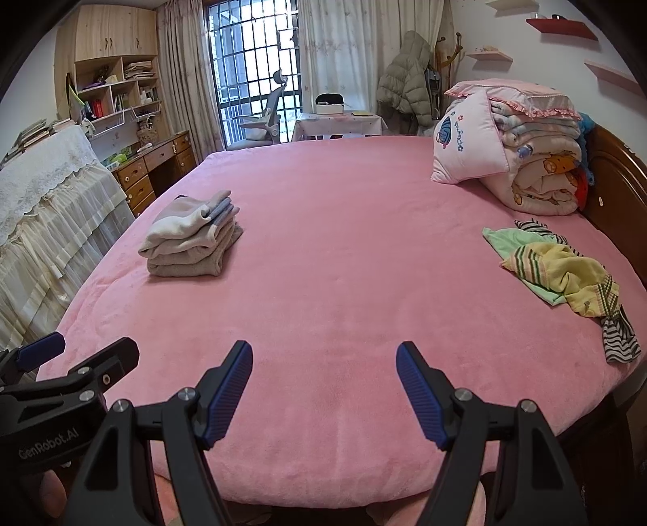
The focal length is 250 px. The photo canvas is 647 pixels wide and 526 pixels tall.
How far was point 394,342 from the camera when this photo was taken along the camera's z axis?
388 mm

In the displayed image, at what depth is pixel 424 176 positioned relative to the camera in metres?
0.924

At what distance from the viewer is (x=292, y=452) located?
0.882 ft

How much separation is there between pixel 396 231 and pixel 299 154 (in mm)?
853

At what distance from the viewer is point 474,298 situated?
17.43 inches

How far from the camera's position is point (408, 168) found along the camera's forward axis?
98.3 centimetres

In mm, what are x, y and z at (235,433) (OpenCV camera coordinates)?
(-128, 220, 284)

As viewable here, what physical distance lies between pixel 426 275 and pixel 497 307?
0.570 ft

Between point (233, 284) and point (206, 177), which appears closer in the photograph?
point (233, 284)

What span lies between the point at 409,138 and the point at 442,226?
1.082 metres

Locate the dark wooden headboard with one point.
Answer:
(614, 189)

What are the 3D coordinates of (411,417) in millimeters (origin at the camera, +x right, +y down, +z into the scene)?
(122, 195, 293)

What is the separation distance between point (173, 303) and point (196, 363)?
0.179 meters

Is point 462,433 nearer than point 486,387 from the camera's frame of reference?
Yes

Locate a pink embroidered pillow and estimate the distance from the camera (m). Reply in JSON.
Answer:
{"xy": [464, 149], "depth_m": 0.707}

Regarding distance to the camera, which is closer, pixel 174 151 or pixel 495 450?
pixel 495 450

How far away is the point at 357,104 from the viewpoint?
196.7 centimetres

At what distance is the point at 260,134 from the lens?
1.863 m

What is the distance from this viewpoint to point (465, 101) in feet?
2.223
